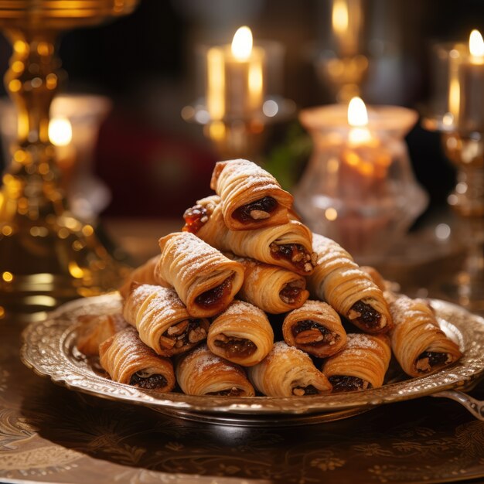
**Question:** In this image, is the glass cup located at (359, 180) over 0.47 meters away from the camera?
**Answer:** yes

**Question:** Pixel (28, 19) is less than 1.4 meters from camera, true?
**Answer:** yes

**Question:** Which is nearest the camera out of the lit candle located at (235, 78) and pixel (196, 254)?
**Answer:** pixel (196, 254)

